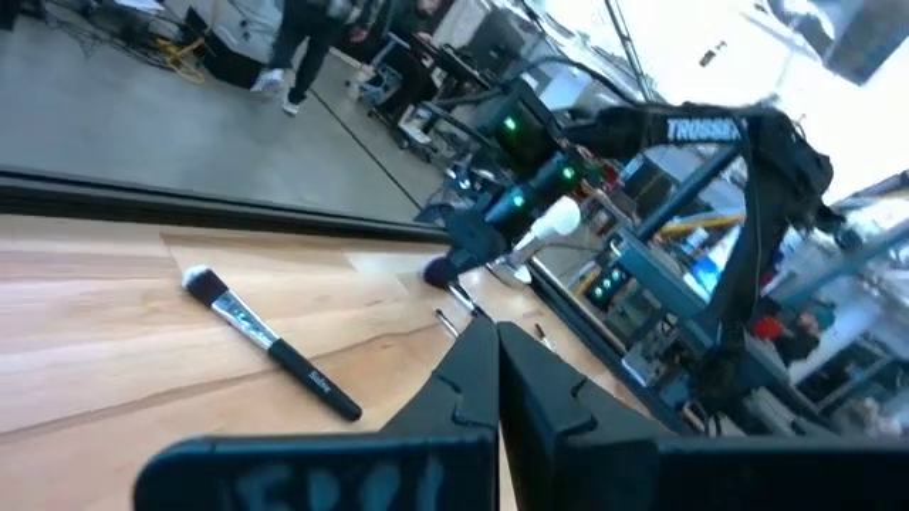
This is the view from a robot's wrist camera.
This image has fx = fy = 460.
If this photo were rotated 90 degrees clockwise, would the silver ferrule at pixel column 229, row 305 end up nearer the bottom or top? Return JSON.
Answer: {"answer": "top"}
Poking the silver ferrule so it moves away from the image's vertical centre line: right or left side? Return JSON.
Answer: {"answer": "right"}
